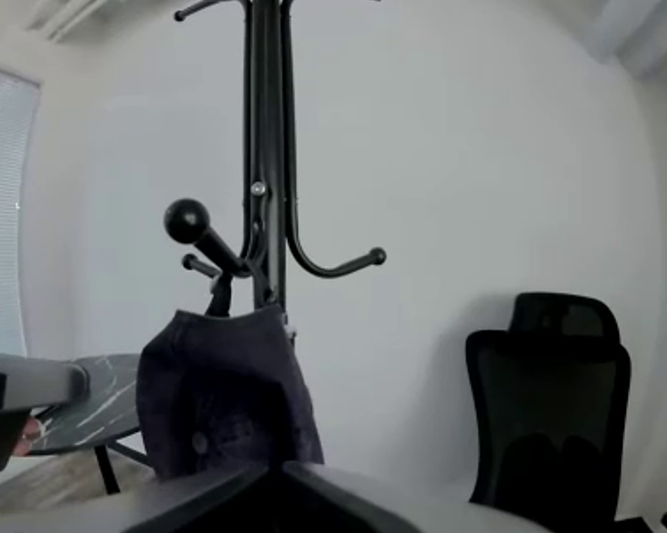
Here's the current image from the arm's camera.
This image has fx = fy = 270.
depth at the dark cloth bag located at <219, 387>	126 mm
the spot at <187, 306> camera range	940 mm
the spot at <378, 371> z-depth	824 mm
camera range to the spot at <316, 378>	851 mm
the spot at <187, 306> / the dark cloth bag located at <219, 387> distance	962 mm
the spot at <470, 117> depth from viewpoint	835 mm
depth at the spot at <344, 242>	865 mm
